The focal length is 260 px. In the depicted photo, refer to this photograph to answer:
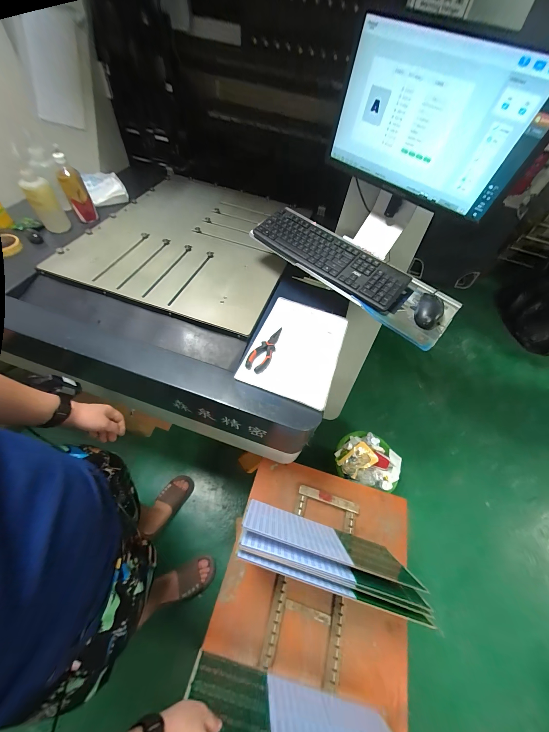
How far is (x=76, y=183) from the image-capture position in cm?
83.1

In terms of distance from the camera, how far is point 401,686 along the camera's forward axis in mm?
571

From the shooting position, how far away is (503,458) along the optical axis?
1491 mm

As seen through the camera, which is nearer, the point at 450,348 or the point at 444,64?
the point at 444,64

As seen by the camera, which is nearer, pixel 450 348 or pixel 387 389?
pixel 387 389

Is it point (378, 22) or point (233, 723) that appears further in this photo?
point (378, 22)

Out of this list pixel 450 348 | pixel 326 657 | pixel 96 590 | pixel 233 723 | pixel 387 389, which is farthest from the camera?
pixel 450 348

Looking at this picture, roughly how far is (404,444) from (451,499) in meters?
0.322

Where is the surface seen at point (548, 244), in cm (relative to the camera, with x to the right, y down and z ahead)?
(203.3, -89.8, 191.1)

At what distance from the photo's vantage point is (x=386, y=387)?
166.1 cm

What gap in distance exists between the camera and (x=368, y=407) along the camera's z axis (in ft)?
5.268

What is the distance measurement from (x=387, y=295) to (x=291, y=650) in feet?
2.841

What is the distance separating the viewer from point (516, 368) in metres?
1.828

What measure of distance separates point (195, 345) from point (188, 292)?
0.174 metres

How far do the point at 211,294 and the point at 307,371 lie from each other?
14.55 inches

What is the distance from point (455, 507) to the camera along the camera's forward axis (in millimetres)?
1286

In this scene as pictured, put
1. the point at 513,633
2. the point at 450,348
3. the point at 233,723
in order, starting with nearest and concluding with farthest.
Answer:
1. the point at 233,723
2. the point at 513,633
3. the point at 450,348

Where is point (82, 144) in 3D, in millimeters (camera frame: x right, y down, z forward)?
(-835, -965, 1122)

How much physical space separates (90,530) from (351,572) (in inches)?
19.63

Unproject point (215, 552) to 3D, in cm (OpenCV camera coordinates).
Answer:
(-25.5, 80.8, 111.5)

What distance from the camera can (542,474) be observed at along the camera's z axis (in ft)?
4.808

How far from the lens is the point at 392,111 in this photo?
0.543 metres

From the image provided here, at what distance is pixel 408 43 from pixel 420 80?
0.061m
